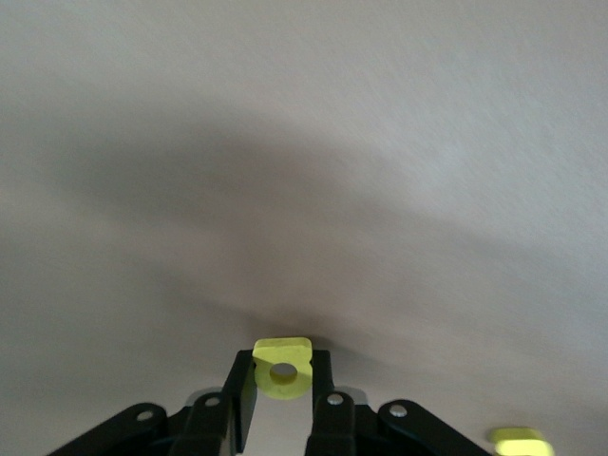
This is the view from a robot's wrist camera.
<question>What depth would a depth sensor at the camera report for point <458, 346>? Measure in metres. Tell me briefly.</question>
<answer>The estimated depth of point <458, 346> from the camera is 0.16 m.</answer>
<question>Estimate how far from the lens point <429, 73> is. Measure in metres. Tell me briefly.</question>
<answer>Seen from the camera, point <429, 73> lies at a depth of 0.14 m.</answer>
<question>Is point <480, 318> more than 0.31 m from where the picture was taken?</question>
<answer>no</answer>
<question>If I'm looking through this camera, how far away is point <559, 313>? Measure in metres. Tell me briefly.</question>
<answer>Point <559, 313> lies at roughly 0.16 m from the camera.</answer>
<question>Estimate how far from the lens point <145, 123> is. Measure in metres. Tell me briefly.</question>
<answer>From where the picture was taken, point <145, 123> is about 0.14 m away.</answer>
